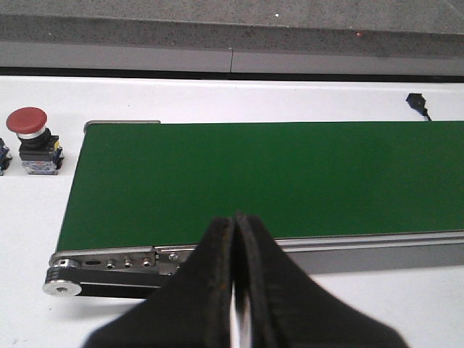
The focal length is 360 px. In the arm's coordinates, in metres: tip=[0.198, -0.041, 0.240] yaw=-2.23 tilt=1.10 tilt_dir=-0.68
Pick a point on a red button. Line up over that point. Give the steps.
Red button: at (26, 119)
Where the gripper would land: below the picture
Error right in the picture ~ -0.201 m
Error up in the picture ~ 0.225 m
Picture right, in the arm's axes = (cos(yaw), sin(yaw)) = (cos(-2.23), sin(-2.23)) = (-0.612, -0.790)
Picture up, in the arm's axes = (-sin(yaw), cos(yaw)) = (0.790, -0.612)
Move = error right * picture right + error up * picture up = -0.201 * (-0.612, -0.790) + 0.225 * (0.790, -0.612) = (0.301, 0.021) m
New position = tip + move = (0.198, -0.041) + (0.301, 0.021) = (0.499, -0.020) m
Length of the move = sqrt(0.301**2 + 0.021**2) = 0.302 m
Lined up before moving (within 0.02 m)? 0.302 >= 0.02, so no
